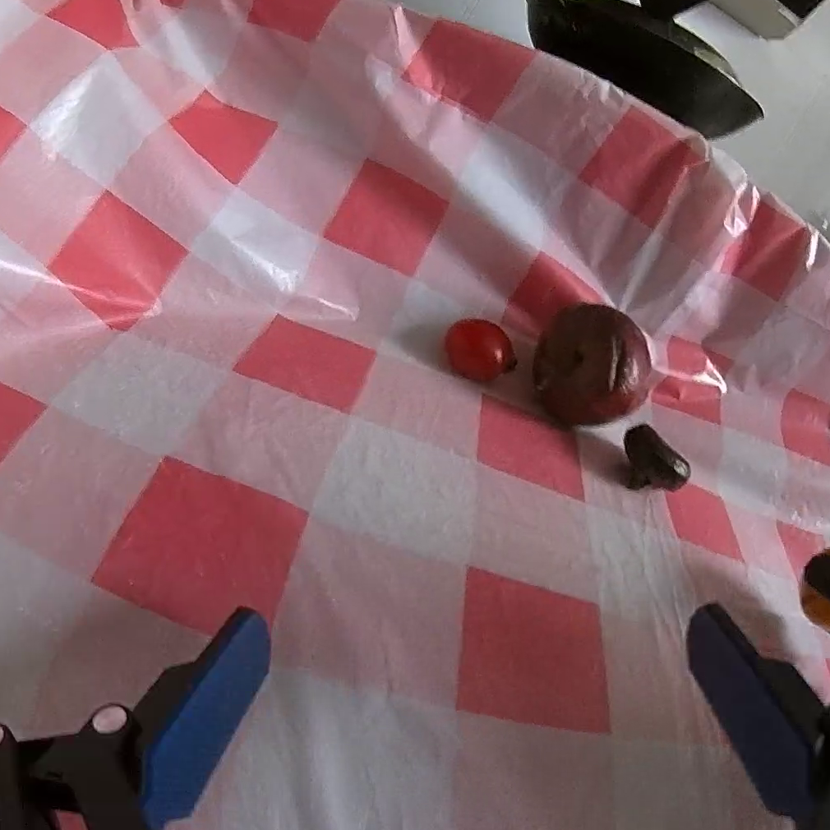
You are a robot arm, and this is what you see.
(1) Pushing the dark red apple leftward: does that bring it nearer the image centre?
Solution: Yes.
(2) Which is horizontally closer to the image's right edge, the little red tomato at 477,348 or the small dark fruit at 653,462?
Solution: The small dark fruit.
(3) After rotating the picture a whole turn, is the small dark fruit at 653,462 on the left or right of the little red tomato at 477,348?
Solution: Right.
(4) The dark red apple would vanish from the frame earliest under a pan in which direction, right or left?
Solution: Left.
